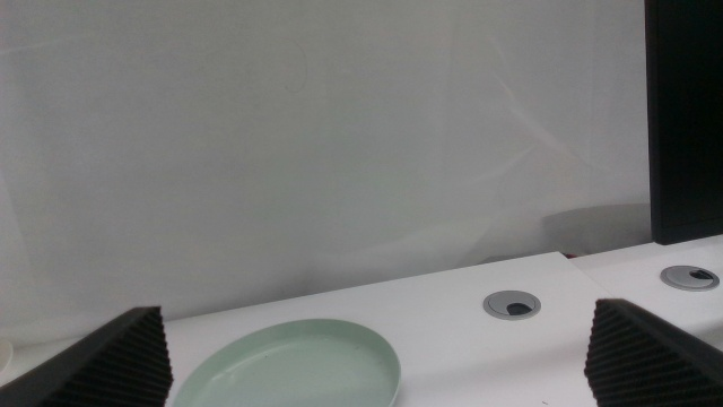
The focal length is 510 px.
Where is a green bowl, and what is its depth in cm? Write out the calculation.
Position in the image: (310, 362)
Opposite edges: (203, 362), (399, 362)
Size in pixels = 399 - 203 = 196 px
Actual size ≈ 17.5 cm
Depth = focal length * actual size / size in pixels = 510 * 17.5 / 196 = 45.5 cm
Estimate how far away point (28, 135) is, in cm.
51.5
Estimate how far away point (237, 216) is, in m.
0.581
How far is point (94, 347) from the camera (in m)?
0.095
